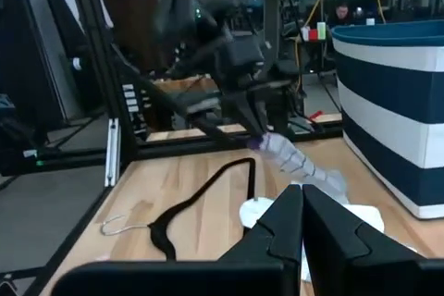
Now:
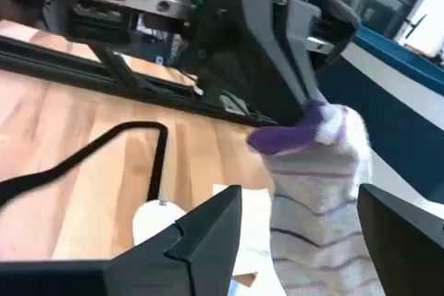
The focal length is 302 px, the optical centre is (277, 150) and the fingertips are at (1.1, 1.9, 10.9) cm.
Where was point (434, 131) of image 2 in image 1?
[401, 72]
